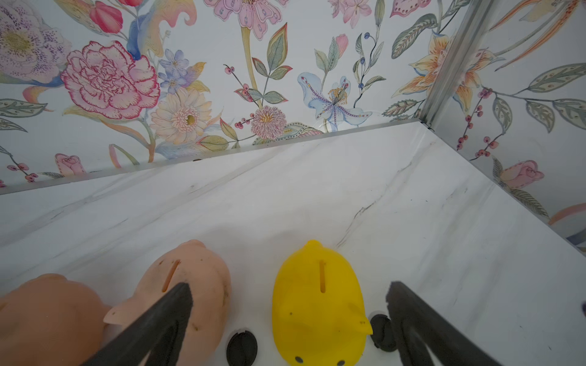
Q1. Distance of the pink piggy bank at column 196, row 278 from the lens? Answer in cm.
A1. 20.7 centimetres or so.

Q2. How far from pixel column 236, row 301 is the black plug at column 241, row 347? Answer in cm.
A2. About 5.0 centimetres apart.

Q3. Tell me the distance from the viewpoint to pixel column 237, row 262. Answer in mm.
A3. Roughly 313 millimetres from the viewpoint.

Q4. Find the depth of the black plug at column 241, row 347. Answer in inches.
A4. That's 9.5 inches.

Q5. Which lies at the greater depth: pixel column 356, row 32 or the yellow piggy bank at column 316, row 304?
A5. Pixel column 356, row 32, it's more distant.

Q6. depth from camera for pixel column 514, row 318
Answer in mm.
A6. Its depth is about 261 millimetres.

